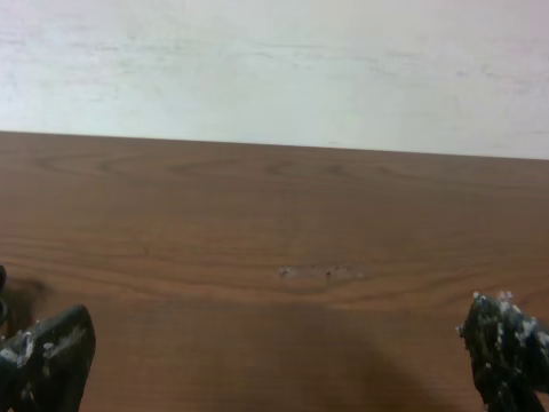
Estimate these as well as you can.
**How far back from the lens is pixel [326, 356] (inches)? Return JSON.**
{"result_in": 11.0}

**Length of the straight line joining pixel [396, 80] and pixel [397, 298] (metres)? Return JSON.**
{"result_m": 0.360}

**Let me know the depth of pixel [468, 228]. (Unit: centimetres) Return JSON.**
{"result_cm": 43.8}

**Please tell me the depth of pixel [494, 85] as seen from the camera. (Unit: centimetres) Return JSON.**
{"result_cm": 56.3}

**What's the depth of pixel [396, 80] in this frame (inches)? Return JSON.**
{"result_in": 22.1}

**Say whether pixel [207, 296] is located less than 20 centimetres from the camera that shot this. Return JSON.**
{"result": false}

